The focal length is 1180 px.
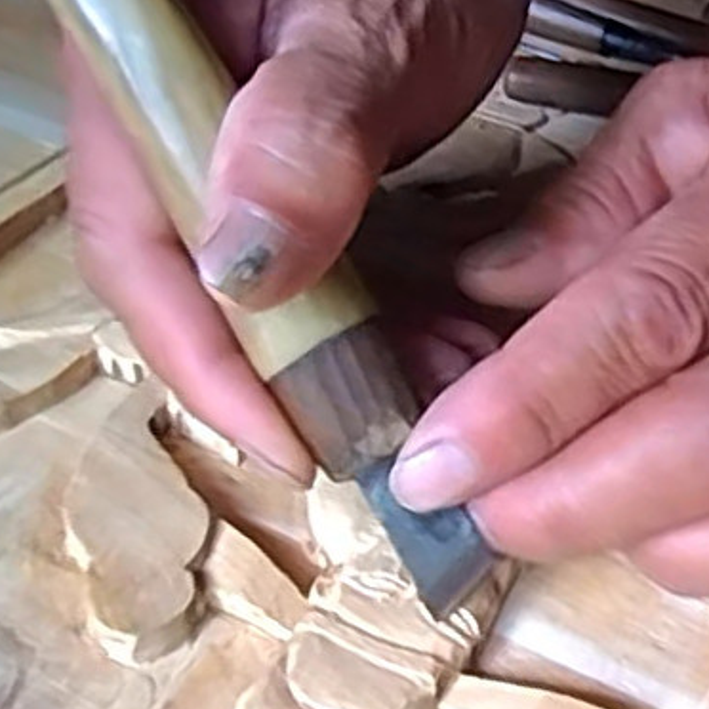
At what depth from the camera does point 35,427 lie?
25.4 centimetres

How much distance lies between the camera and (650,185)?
22.3cm

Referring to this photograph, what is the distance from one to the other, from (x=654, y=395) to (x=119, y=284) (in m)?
0.089

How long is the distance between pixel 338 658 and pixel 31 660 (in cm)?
5.5

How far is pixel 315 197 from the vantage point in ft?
0.573

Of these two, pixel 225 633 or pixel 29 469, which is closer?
pixel 225 633

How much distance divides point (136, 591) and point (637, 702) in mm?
89

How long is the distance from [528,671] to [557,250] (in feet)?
0.248

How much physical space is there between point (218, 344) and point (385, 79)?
52 mm

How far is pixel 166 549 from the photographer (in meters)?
0.219

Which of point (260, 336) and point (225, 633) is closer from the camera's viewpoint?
point (260, 336)

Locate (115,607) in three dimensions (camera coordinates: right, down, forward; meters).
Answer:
(-0.041, 0.043, 0.211)

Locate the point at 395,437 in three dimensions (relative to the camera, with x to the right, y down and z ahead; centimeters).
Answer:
(0.7, 1.4, 19.5)

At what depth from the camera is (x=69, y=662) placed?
21.4 centimetres

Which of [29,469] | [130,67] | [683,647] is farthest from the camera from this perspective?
[29,469]

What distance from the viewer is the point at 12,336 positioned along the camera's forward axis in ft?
0.870

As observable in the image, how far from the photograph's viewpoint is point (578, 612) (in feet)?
0.703

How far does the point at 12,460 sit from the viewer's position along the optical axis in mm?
248

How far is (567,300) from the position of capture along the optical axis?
0.190 metres

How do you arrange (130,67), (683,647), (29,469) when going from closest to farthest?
(130,67)
(683,647)
(29,469)

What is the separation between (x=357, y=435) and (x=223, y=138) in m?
0.053

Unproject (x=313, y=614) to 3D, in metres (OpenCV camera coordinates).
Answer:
(-0.007, 0.045, 0.209)

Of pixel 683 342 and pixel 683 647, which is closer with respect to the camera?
pixel 683 342
